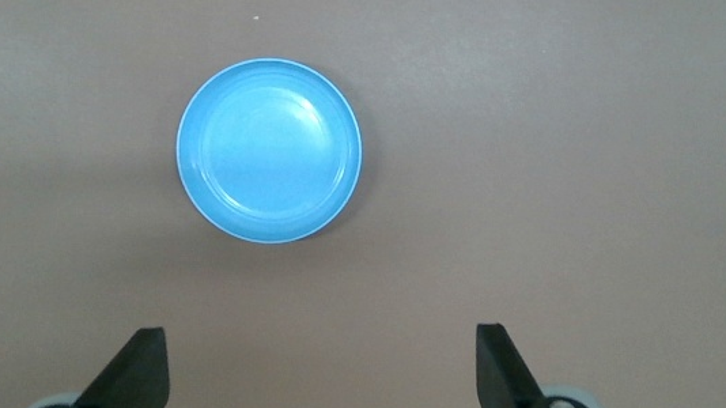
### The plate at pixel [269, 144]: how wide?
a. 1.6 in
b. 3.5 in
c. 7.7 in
c.

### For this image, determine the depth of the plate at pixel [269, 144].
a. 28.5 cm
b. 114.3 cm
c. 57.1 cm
c.

